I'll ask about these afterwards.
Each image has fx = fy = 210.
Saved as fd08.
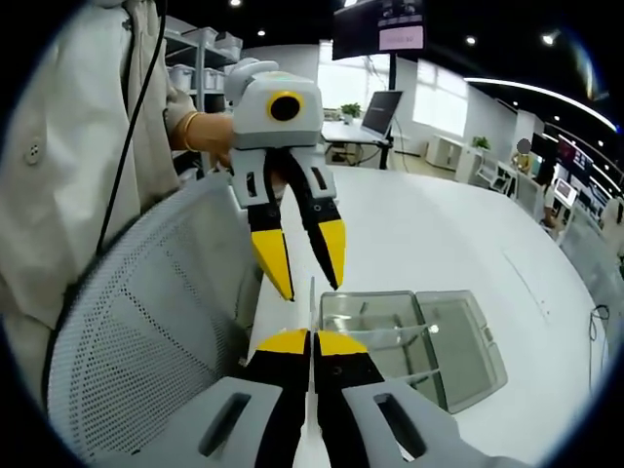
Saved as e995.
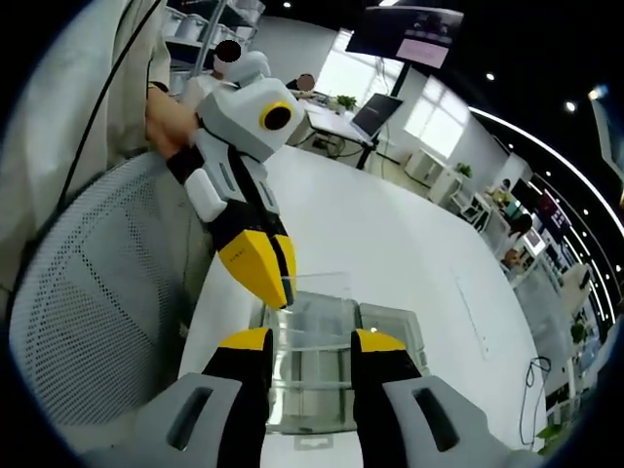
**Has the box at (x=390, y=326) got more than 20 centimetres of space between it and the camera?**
yes

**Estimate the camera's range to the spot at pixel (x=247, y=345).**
8.6 centimetres

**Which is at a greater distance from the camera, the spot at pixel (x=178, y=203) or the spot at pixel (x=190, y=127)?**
the spot at pixel (x=178, y=203)

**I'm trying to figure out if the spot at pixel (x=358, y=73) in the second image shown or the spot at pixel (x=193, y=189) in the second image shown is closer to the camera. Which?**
the spot at pixel (x=193, y=189) in the second image shown

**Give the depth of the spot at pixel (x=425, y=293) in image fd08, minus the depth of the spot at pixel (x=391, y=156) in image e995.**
-423.3 centimetres

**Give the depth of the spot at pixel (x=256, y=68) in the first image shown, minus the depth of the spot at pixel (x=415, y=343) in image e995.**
-12.4 centimetres

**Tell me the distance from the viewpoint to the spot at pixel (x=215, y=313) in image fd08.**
24.4 centimetres

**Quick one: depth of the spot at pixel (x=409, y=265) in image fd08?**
33.3 centimetres

